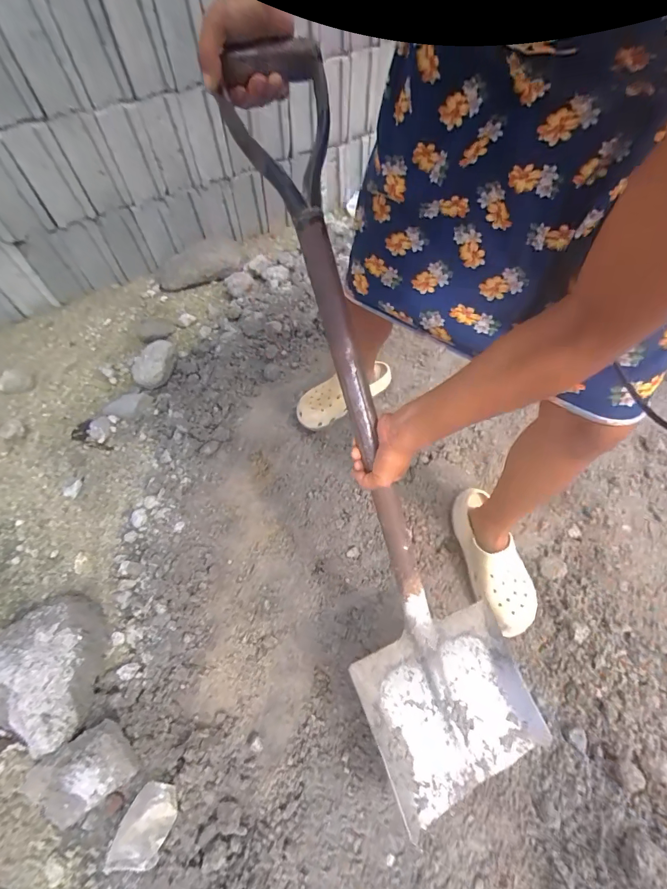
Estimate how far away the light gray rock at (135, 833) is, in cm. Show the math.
Opposite edges: (165, 783), (125, 871)
True size ~ 13.2 cm
Size in the image = sqrt((165 - 125)**2 + (871 - 783)**2) = 97 px
Focal length ~ 390 px
Depth = focal length * true size / size in the image = 390 * 13.2 / 97 = 53.1 cm
